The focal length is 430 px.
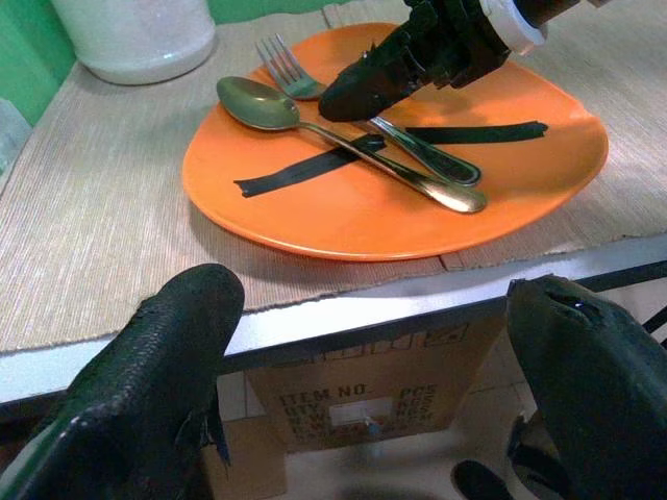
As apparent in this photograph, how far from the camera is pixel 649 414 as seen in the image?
60mm

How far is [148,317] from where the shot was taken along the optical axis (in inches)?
2.86

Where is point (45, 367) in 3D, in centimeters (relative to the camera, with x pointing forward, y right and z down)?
(19.1, -13.2, 5.3)

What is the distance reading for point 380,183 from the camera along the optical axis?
0.239 meters

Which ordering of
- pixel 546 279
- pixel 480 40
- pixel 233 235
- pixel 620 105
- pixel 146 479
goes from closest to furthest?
pixel 146 479
pixel 546 279
pixel 480 40
pixel 233 235
pixel 620 105

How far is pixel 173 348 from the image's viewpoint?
6.9 cm

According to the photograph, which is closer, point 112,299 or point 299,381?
point 112,299

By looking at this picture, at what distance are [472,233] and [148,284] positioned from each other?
162mm

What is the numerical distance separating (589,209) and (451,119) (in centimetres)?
9.8

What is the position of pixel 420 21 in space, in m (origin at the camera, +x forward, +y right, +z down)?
(0.206, 0.041, -0.111)

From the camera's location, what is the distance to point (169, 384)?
0.219 feet

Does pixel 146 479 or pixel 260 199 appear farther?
pixel 260 199

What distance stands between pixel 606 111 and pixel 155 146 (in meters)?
0.298

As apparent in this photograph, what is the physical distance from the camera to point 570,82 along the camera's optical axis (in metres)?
0.303

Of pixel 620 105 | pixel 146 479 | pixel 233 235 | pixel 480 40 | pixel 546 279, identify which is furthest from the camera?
pixel 620 105

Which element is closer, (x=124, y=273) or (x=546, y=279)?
(x=546, y=279)

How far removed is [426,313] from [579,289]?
0.114 m

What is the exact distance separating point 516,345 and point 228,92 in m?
0.241

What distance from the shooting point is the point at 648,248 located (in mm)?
208

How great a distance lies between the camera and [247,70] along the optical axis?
1.098 feet

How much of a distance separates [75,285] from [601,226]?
27.0 centimetres

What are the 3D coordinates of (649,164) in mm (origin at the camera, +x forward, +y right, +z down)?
(245, 181, -50)

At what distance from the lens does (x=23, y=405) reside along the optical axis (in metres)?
0.185
